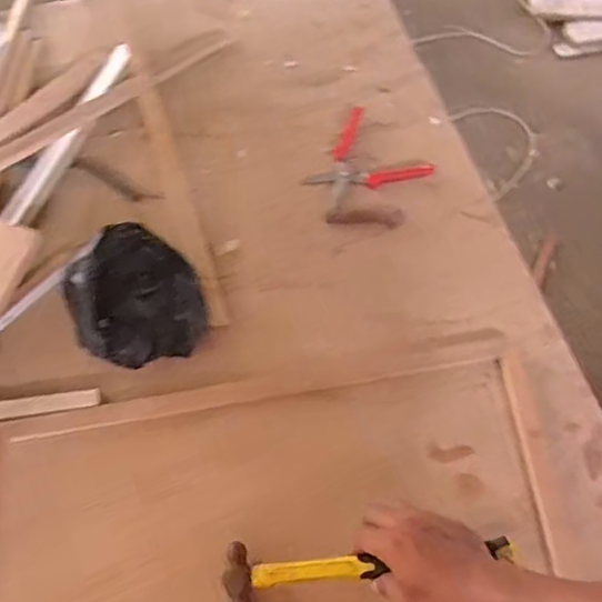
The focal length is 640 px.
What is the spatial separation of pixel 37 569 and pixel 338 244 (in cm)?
52.5

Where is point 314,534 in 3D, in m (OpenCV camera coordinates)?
(0.017, 0.293, 0.796)

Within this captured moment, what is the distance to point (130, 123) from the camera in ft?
3.090

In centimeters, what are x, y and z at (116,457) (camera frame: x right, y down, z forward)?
(-22.9, 19.4, 78.8)

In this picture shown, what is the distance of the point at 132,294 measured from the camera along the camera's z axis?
764 millimetres

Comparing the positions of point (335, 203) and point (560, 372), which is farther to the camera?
point (335, 203)

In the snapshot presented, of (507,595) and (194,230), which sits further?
(194,230)

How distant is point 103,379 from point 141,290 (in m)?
0.126

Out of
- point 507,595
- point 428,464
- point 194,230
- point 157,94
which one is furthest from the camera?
point 157,94

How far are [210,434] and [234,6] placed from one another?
28.25 inches

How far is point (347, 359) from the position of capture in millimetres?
781

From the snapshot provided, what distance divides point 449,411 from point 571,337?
1214 millimetres

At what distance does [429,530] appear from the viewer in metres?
0.556

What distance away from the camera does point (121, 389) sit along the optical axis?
31.34 inches

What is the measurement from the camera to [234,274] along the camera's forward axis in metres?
0.834

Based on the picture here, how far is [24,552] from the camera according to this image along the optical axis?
71.2 centimetres

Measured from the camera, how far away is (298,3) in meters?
1.134

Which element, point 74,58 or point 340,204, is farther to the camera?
point 74,58

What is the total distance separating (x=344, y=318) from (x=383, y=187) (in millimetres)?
207

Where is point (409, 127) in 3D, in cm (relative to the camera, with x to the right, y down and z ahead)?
(15.9, -25.5, 93.1)

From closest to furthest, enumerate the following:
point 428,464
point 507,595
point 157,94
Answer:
point 507,595 → point 428,464 → point 157,94

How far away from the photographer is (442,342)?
0.781 metres

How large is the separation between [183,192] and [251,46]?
0.344 m
